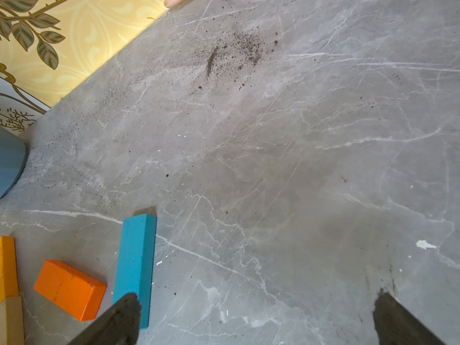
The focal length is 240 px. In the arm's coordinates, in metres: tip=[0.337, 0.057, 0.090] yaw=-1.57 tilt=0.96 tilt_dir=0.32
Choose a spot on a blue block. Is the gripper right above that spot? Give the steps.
Blue block: pixel (133, 274)
Going straight down, the gripper lands at: (302, 299)
Offset right in the picture ≈ -0.145 m
Offset up in the picture ≈ 0.015 m
Picture right, in the arm's axes = (cos(yaw), sin(yaw)) = (cos(-1.57), sin(-1.57)) = (0.001, -1.000)
Picture up, in the arm's axes = (-sin(yaw), cos(yaw)) = (1.000, 0.001)
Move = offset right * picture right + offset up * picture up = -0.145 * (0.001, -1.000) + 0.015 * (1.000, 0.001) = (0.015, 0.145) m
Goal = tip + move = (0.337, 0.057) + (0.015, 0.145) = (0.352, 0.202) m
Distance to move = sqrt(0.015^2 + 0.145^2) = 0.146 m
Lined up (within 0.02 m)? 0.146 >= 0.02, so no
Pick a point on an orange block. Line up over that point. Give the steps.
Orange block: pixel (69, 287)
Going straight down, the gripper lands at: (302, 299)
Offset right in the picture ≈ -0.229 m
Offset up in the picture ≈ 0.004 m
Picture right, in the arm's axes = (cos(yaw), sin(yaw)) = (cos(-1.57), sin(-1.57)) = (0.001, -1.000)
Picture up, in the arm's axes = (-sin(yaw), cos(yaw)) = (1.000, 0.001)
Move = offset right * picture right + offset up * picture up = -0.229 * (0.001, -1.000) + 0.004 * (1.000, 0.001) = (0.004, 0.229) m
Goal = tip + move = (0.337, 0.057) + (0.004, 0.229) = (0.341, 0.286) m
Distance to move = sqrt(0.004^2 + 0.229^2) = 0.229 m
Lined up to begin with (within 0.02 m)? 0.229 >= 0.02, so no
